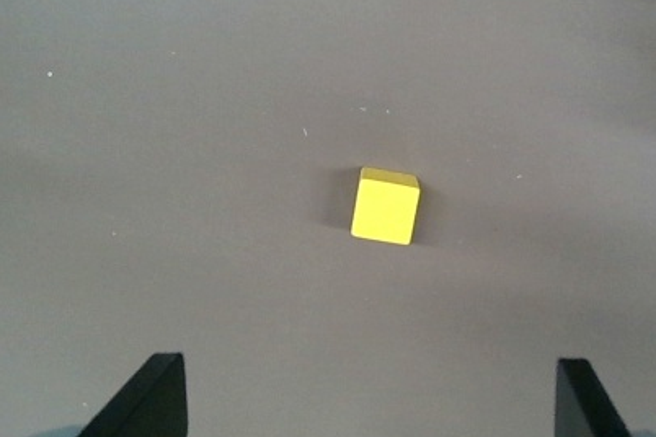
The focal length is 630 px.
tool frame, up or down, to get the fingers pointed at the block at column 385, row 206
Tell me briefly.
The gripper should go down.
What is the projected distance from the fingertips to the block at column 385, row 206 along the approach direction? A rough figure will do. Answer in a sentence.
The remaining forward travel before the fingers are even with the block at column 385, row 206 is 35 centimeters.
